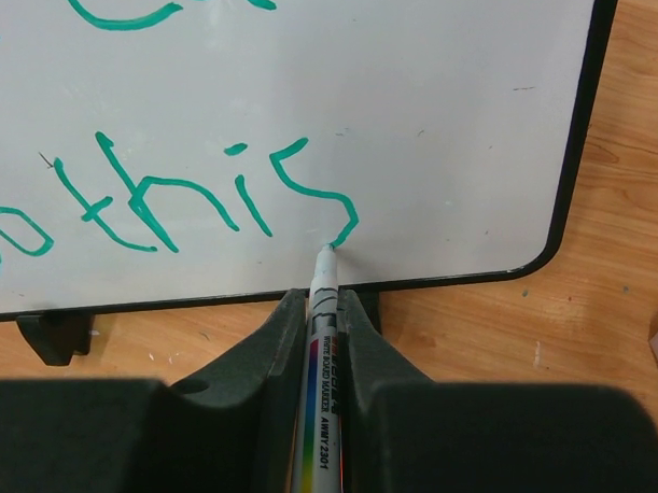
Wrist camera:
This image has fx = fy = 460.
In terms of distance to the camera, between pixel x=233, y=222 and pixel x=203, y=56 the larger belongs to pixel x=233, y=222.
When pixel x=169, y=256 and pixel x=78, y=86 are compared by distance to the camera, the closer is pixel x=78, y=86.
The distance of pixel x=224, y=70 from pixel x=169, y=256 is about 8.4 centimeters.
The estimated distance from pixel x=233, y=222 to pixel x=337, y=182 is 4.5 centimeters.
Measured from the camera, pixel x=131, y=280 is 20.6 centimeters away.
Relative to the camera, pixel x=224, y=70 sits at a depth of 15.2 centimeters.
